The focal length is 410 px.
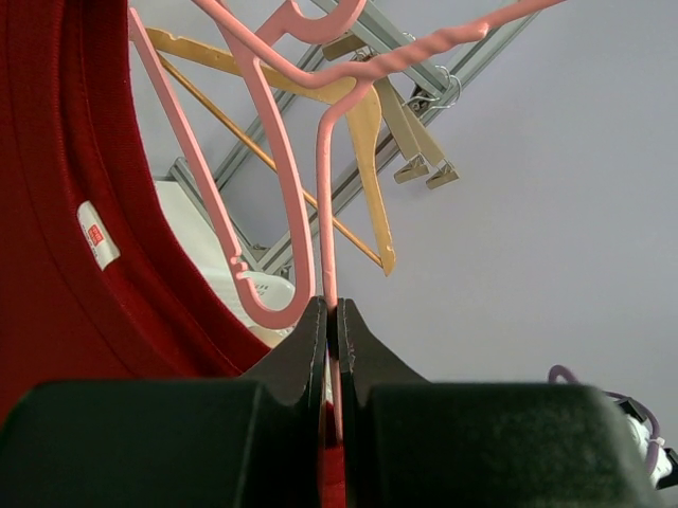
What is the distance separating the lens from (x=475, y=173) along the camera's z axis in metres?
0.72

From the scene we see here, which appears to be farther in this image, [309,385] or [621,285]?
[621,285]

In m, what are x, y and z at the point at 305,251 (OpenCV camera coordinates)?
(-0.028, -0.005, 0.328)

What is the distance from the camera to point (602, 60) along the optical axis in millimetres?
611

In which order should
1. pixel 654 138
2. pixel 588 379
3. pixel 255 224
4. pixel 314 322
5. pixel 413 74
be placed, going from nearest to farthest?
pixel 314 322
pixel 413 74
pixel 654 138
pixel 588 379
pixel 255 224

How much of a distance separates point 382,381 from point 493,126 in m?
0.71

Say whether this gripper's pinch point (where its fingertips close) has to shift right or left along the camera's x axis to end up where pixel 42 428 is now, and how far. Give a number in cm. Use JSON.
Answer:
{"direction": "left", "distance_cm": 2.1}

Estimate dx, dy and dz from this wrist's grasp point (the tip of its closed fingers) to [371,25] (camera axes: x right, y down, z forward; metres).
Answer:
(0.033, -0.252, 0.261)

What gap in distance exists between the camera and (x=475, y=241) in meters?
0.73

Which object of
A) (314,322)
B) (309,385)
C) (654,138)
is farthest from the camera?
(654,138)

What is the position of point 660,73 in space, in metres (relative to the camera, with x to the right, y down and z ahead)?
(0.456, -0.263, 0.583)

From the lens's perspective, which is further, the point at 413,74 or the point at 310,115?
the point at 310,115

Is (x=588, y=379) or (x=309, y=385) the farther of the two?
(x=588, y=379)

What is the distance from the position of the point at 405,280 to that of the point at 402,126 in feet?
1.04

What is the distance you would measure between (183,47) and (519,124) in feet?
1.70

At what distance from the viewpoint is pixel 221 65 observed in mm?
461

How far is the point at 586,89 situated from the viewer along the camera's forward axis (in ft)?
2.05

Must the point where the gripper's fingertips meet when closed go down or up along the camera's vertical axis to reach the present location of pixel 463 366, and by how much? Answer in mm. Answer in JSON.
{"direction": "down", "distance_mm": 186}

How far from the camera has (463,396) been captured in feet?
0.11

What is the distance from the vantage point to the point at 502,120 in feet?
2.25

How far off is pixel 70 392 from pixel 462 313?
77.5 cm

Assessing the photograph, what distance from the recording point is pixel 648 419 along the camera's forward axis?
19.36 inches

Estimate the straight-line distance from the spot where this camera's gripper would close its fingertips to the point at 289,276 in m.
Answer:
0.72

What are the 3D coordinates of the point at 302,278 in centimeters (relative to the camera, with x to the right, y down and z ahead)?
(-3.1, 1.7, 33.2)

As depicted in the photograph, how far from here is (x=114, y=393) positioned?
3.4 centimetres

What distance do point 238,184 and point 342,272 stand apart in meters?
0.35

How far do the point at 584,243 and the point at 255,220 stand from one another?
2.209 ft
